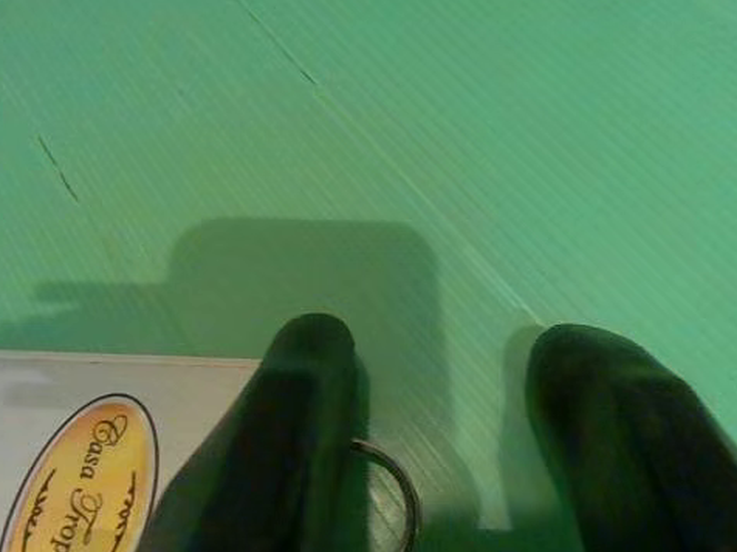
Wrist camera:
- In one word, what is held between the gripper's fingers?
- Nothing
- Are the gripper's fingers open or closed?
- Open
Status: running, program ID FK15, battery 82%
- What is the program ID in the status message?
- FK15
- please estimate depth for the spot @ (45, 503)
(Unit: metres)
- Around 0.100 metres
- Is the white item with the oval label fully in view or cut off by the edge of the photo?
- Cut off by the edge
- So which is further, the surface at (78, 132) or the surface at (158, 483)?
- The surface at (78, 132)
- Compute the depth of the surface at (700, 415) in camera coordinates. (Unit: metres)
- Around 0.070 metres
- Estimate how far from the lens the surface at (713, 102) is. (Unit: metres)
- Around 0.132 metres
